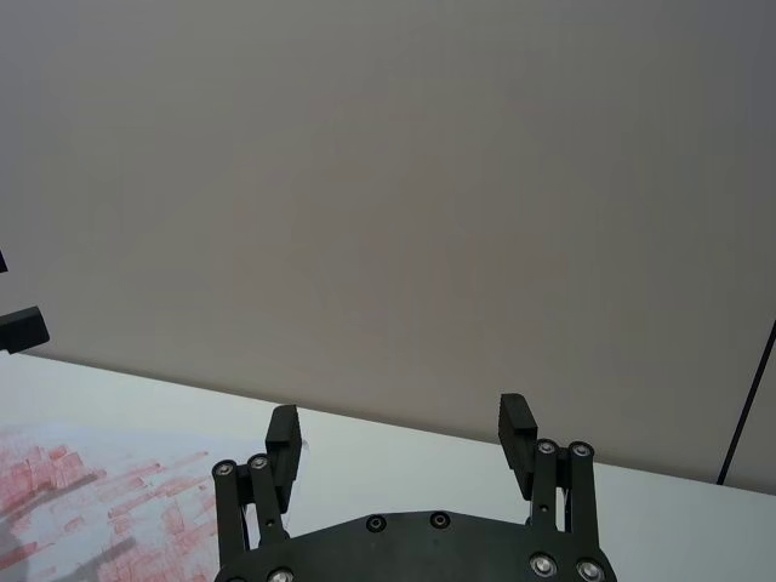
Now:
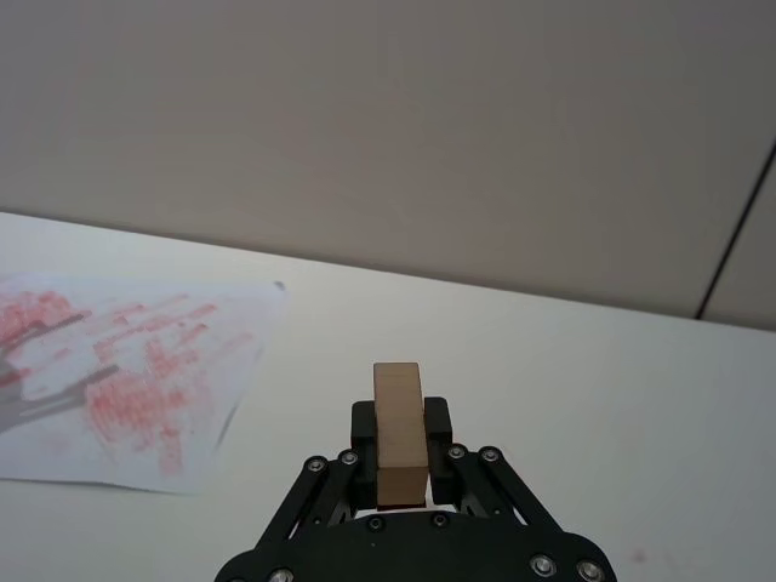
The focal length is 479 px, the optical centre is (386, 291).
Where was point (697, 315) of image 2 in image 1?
[719, 480]
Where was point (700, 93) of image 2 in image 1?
[702, 285]
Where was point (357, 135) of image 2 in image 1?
[386, 302]
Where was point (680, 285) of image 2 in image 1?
[698, 450]
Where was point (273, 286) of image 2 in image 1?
hidden
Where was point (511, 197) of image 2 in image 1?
[532, 363]
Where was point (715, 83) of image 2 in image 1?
[715, 277]
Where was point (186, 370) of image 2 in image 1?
[209, 545]
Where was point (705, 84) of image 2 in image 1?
[706, 277]
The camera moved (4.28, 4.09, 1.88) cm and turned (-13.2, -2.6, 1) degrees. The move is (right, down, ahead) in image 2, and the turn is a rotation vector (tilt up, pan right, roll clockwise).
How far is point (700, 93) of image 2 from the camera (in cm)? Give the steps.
In image 1: (702, 285)
Lens distortion: small
Corrected for the turn = (702, 285) rotated by (13.2, 2.6, -1) degrees = (744, 164)
Parallax in y = 164 - 93 = 71 px
Pixels from centre = 164 - 291 = -127 px
Depth = (focal length · move down - pixels from centre · move ahead) / parallax = (479 · 4.09 - (-127) · 1.88) / 71 = (1959.11 - (-238.76)) / 71 = 2197.87 / 71 = 31.0 cm
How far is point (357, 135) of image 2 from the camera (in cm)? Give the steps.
In image 1: (386, 302)
Lens distortion: small
Corrected for the turn = (386, 302) rotated by (13.2, 2.6, -1) degrees = (407, 190)
Parallax in y = 190 - 135 = 55 px
Pixels from centre = 190 - 291 = -101 px
Depth = (focal length · move down - pixels from centre · move ahead) / parallax = (479 · 4.09 - (-101) · 1.88) / 55 = (1959.11 - (-189.88)) / 55 = 2148.99 / 55 = 39.1 cm
